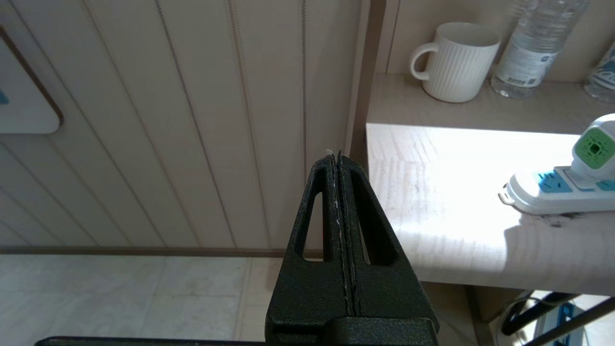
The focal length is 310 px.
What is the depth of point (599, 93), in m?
0.504
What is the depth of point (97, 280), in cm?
106.7
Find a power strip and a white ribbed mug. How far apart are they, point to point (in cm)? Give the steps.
Power strip: at (549, 191), depth ≈ 34.1 cm
White ribbed mug: at (464, 46), depth ≈ 43.5 cm
Difference across the image ≈ 20.5 cm
Depth difference = 43.5 − 34.1 = 9.4 cm
Total distance = √(difference across the image² + depth difference²) = √(20.5² + 9.4²) = 22.6 cm
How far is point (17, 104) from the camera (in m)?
0.667
